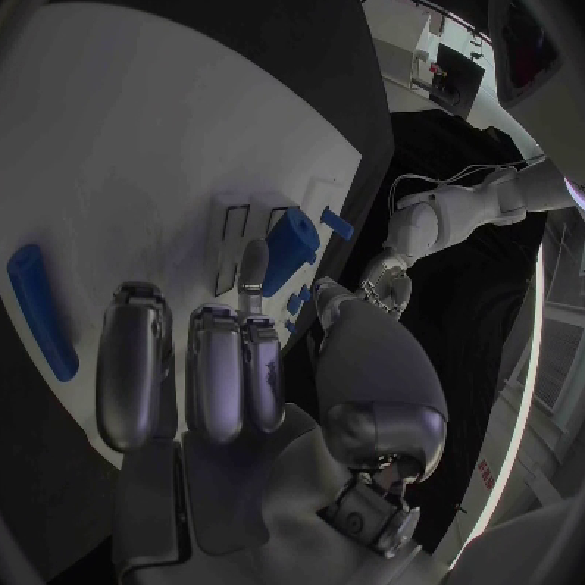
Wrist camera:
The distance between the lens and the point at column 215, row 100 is 7.1cm.
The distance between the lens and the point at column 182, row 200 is 8.4cm.
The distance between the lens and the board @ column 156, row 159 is 6.3cm.
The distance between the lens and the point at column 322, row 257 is 39.6cm.
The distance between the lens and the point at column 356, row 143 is 25.4cm.
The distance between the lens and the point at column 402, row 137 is 105.0cm.
